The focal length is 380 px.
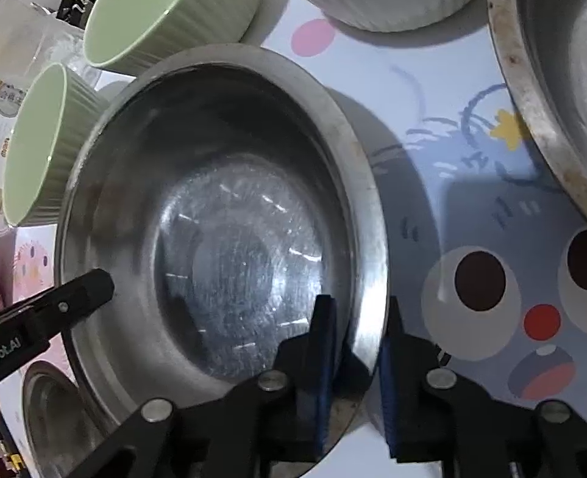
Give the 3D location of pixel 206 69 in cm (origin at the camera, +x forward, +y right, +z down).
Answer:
(14.3, -3.8, -6.9)

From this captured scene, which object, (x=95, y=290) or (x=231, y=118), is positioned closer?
(x=231, y=118)

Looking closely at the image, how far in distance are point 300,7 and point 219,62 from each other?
0.267 feet

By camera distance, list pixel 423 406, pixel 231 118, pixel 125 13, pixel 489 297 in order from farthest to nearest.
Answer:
pixel 125 13 > pixel 231 118 > pixel 489 297 > pixel 423 406

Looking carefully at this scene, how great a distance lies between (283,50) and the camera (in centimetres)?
18.4

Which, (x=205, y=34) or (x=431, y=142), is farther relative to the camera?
(x=205, y=34)

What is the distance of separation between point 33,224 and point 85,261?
69mm

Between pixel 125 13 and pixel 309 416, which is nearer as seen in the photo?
pixel 309 416

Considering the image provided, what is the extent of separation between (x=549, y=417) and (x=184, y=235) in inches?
7.31

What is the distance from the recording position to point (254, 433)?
67 mm

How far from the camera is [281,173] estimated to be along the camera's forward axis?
173 mm

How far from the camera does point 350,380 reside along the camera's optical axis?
0.333 feet

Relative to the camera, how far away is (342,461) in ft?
0.500

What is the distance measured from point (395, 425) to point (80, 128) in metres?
0.227

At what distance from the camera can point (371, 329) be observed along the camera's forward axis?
0.100 m

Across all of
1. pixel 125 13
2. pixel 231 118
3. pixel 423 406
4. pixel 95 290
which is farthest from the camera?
pixel 125 13

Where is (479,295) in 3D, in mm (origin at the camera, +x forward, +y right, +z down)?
(131, 71, 23)

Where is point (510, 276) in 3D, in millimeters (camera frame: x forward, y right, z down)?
(125, 82, 16)

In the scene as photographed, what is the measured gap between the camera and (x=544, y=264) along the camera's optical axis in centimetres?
11.9

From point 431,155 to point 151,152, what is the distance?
5.54 inches

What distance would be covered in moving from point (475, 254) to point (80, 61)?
0.332 m

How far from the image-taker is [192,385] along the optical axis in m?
0.184

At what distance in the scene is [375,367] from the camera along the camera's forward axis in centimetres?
10.0
